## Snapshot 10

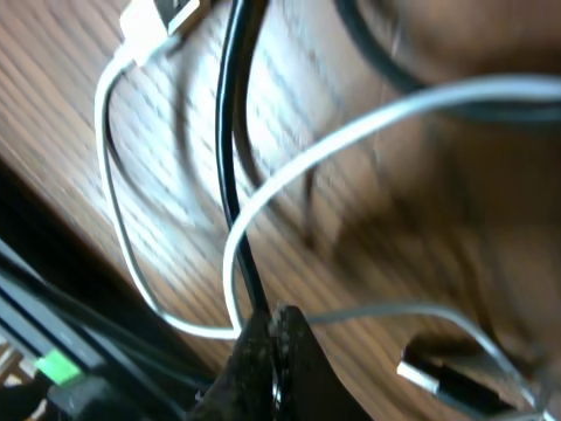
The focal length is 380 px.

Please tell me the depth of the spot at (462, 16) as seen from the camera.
8.4 centimeters
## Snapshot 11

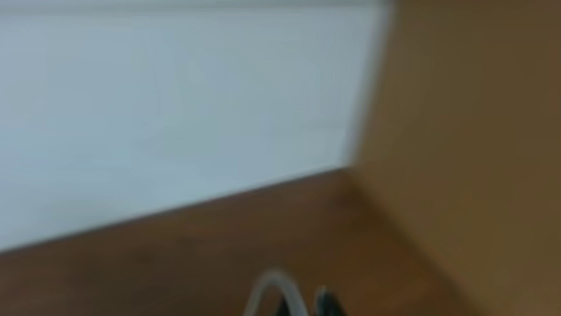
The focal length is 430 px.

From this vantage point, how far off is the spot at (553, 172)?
56.3 centimeters
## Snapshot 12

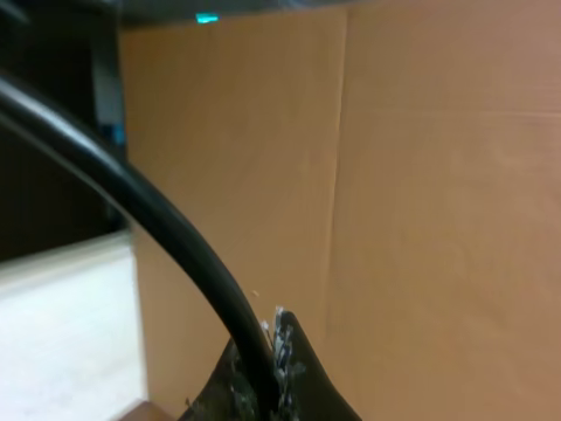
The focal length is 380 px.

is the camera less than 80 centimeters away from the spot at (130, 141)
yes
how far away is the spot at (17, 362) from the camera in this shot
57.9 centimeters
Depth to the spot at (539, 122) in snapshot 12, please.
34.2 centimeters
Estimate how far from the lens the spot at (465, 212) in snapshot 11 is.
69.9 centimeters
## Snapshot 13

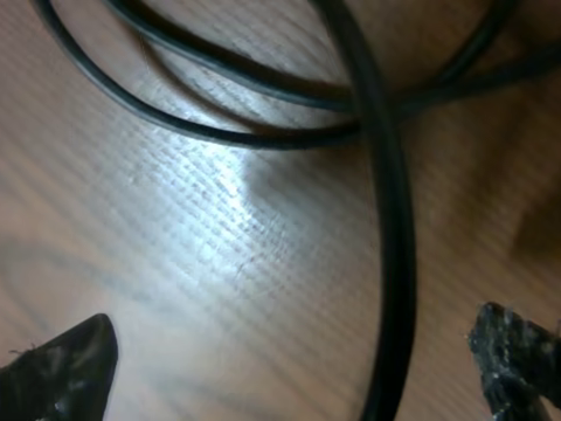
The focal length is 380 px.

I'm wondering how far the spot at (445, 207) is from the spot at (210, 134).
7.6 centimeters
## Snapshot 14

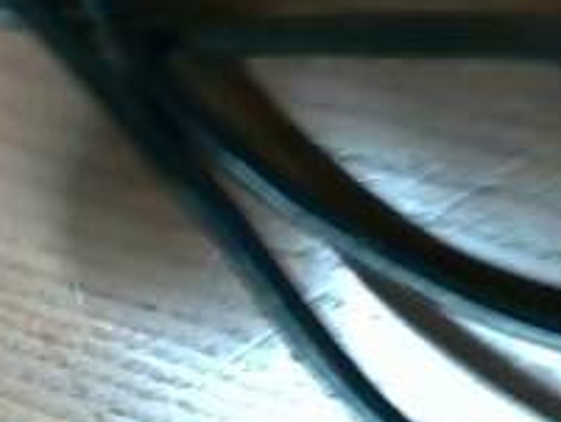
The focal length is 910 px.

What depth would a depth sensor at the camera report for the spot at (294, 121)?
10.7 centimeters
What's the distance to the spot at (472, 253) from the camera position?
10.6 centimeters
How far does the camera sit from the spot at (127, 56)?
10.9 centimeters
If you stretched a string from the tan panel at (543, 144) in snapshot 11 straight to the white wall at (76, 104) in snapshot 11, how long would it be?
62.7 centimeters
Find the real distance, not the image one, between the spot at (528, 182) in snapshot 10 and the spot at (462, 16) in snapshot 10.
4.4 centimeters
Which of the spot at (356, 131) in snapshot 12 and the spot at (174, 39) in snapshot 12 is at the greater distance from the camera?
the spot at (174, 39) in snapshot 12
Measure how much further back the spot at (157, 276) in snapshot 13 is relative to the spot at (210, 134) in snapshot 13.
3.3 centimeters
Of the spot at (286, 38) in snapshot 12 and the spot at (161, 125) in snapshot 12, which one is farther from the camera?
the spot at (161, 125) in snapshot 12
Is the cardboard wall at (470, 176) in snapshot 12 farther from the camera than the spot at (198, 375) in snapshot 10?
yes
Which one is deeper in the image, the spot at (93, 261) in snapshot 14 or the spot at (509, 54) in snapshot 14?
the spot at (93, 261) in snapshot 14
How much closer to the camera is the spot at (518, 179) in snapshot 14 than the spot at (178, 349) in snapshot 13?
6.9 centimeters
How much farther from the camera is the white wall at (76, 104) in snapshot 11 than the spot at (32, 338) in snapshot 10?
41.9 centimeters
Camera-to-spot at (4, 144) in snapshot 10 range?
13.7 centimeters
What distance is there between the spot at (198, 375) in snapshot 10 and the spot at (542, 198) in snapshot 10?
14.0 centimeters
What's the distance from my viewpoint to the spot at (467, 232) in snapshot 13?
11.4 centimeters
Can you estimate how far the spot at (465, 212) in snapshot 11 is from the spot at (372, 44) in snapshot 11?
34.6 centimeters
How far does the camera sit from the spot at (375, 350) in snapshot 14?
11.4 centimeters
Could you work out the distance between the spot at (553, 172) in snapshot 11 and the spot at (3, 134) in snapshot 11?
71.7 centimeters
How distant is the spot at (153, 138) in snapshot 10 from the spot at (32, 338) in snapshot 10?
11.7 centimeters
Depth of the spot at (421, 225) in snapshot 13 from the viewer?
11.7 centimeters
